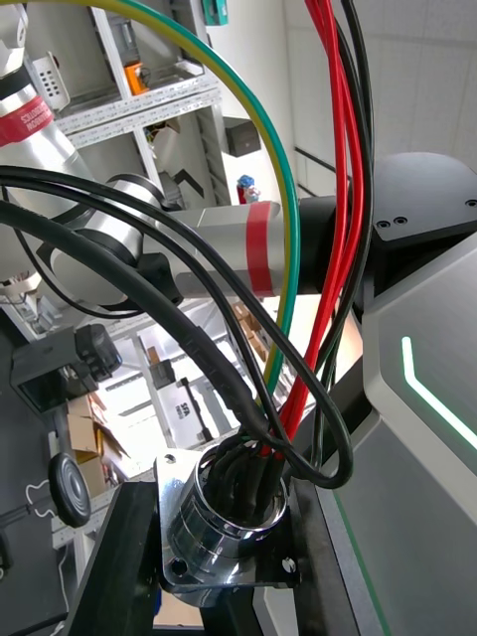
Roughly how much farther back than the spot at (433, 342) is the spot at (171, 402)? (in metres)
approx. 3.037 metres
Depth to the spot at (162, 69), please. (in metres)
approx. 2.441 metres
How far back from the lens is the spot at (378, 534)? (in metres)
approx. 0.154 metres
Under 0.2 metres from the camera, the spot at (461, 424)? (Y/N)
Y
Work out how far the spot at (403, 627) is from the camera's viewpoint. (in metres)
approx. 0.135 metres
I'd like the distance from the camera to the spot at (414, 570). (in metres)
approx. 0.141 metres
